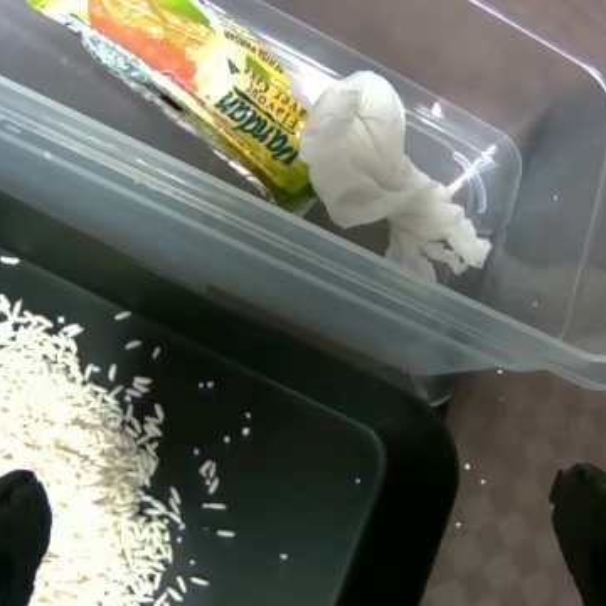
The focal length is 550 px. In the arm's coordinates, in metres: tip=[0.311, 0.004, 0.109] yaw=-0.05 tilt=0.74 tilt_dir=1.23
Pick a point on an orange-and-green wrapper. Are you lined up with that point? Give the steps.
Orange-and-green wrapper: pixel (196, 76)
Where the gripper would land, going straight down: (214, 468)
Error right in the picture ≈ -0.016 m
Error up in the picture ≈ 0.153 m
Picture right, in the arm's axes = (cos(yaw), sin(yaw)) = (cos(-0.05), sin(-0.05)) = (0.999, -0.050)
Picture up, in the arm's axes = (-sin(yaw), cos(yaw)) = (0.050, 0.999)
Move = error right * picture right + error up * picture up = -0.016 * (0.999, -0.050) + 0.153 * (0.050, 0.999) = (-0.008, 0.154) m
Goal = tip + move = (0.311, 0.004) + (-0.008, 0.154) = (0.303, 0.158) m
Distance to move = sqrt((-0.008)^2 + 0.154^2) = 0.154 m
Lined up (within 0.02 m)? 0.154 >= 0.02, so no
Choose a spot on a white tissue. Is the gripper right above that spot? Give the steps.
White tissue: pixel (386, 169)
Where the gripper would land, going straight down: (214, 468)
Error right in the picture ≈ 0.051 m
Error up in the picture ≈ 0.104 m
Picture right, in the arm's axes = (cos(yaw), sin(yaw)) = (cos(-0.05), sin(-0.05)) = (0.999, -0.050)
Picture up, in the arm's axes = (-sin(yaw), cos(yaw)) = (0.050, 0.999)
Move = error right * picture right + error up * picture up = 0.051 * (0.999, -0.050) + 0.104 * (0.050, 0.999) = (0.056, 0.101) m
Goal = tip + move = (0.311, 0.004) + (0.056, 0.101) = (0.367, 0.105) m
Distance to move = sqrt(0.056^2 + 0.101^2) = 0.115 m
Lined up (within 0.02 m)? 0.115 >= 0.02, so no
